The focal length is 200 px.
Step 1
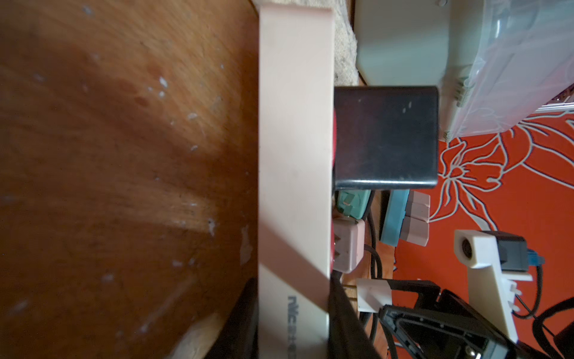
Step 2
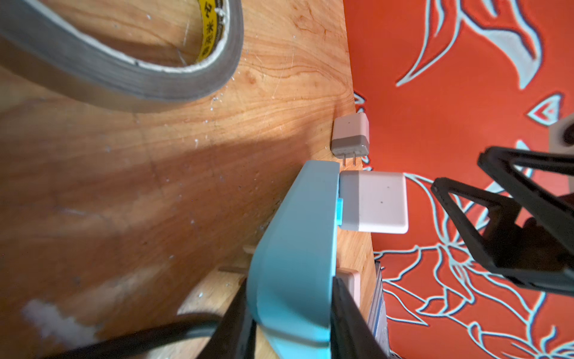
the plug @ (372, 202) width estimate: 5.2 cm
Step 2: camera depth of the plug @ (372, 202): 16.2 cm
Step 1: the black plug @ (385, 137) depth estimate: 9.6 cm
